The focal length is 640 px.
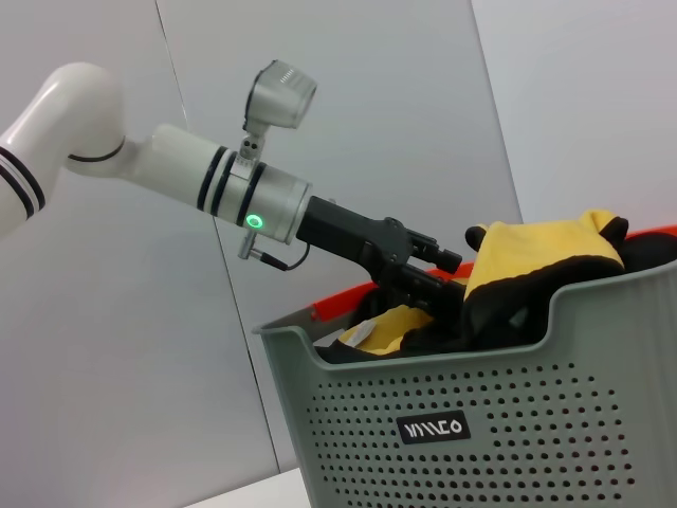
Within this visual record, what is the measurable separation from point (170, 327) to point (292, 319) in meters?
0.18

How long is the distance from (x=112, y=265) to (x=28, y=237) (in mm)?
91

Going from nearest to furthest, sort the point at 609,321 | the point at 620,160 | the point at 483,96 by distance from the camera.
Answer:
the point at 609,321 → the point at 620,160 → the point at 483,96

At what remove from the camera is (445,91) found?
2.722 feet

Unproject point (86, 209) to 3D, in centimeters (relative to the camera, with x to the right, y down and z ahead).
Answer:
(-28.8, -5.2, 71.6)

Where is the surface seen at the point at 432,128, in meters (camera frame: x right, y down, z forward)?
(0.111, -0.164, 0.826)

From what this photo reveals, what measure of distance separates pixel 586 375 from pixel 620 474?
7.2 cm

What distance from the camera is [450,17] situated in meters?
0.83

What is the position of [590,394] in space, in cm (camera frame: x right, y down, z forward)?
(16.0, 9.0, 42.1)

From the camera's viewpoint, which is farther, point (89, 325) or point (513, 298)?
point (89, 325)

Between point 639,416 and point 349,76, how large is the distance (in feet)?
1.75

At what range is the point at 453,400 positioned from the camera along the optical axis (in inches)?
18.35

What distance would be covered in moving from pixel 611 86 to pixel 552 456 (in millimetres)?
395

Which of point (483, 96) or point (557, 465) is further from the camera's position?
point (483, 96)

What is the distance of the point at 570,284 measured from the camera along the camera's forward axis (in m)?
0.43

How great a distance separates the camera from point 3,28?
0.68 meters

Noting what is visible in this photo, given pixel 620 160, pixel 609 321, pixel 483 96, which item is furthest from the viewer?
pixel 483 96

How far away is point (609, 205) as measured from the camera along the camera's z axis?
690 mm

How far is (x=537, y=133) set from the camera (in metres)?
0.78

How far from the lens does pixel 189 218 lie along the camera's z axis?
0.75m

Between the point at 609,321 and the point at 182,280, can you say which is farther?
the point at 182,280

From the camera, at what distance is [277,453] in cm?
78.1

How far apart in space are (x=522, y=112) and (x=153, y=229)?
0.47m
